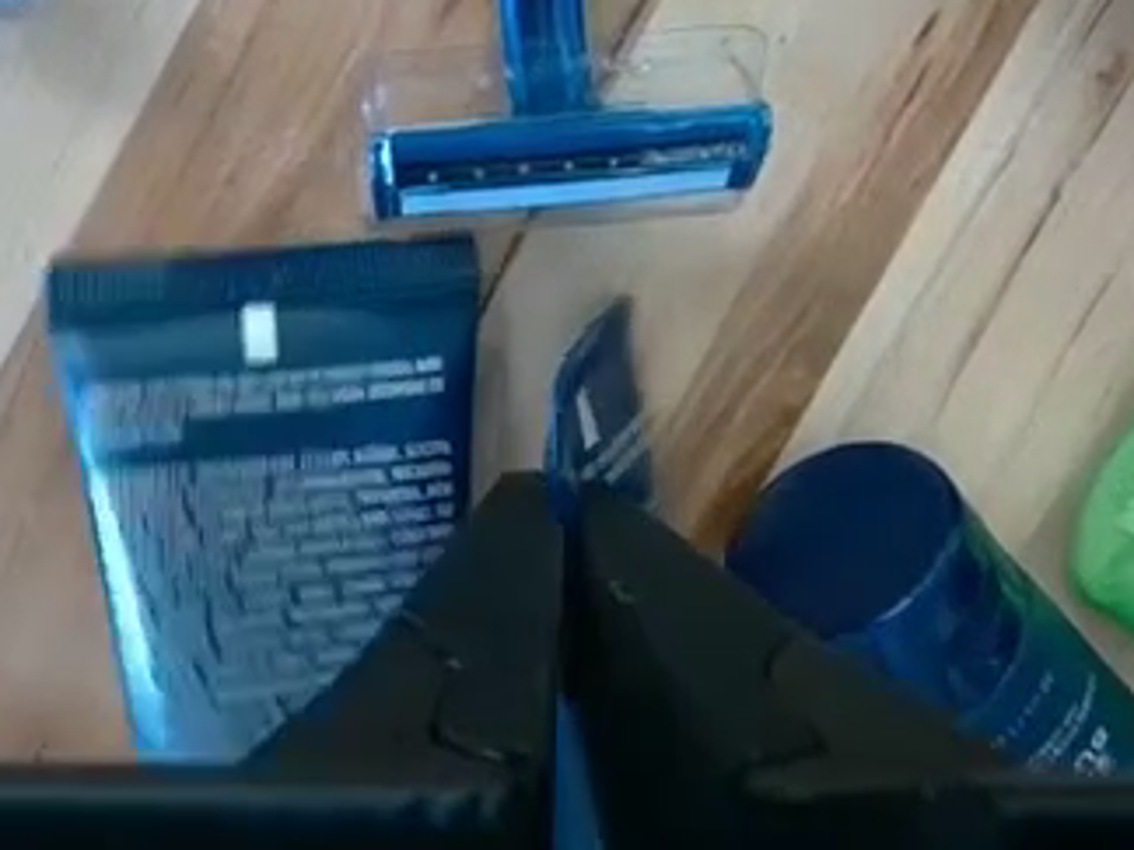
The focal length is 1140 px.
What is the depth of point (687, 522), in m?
0.141
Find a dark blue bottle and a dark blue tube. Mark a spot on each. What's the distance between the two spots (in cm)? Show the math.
Dark blue bottle: at (943, 627), depth ≈ 12.3 cm
Dark blue tube: at (267, 501), depth ≈ 11.4 cm
Difference in the image plane ≈ 7.4 cm
Depth difference = 12.3 − 11.4 = 0.9 cm
Distance = √(difference in the image plane² + depth difference²) = √(7.4² + 0.9²) = 7.5 cm
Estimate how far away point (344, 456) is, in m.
0.116
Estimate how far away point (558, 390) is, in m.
0.132
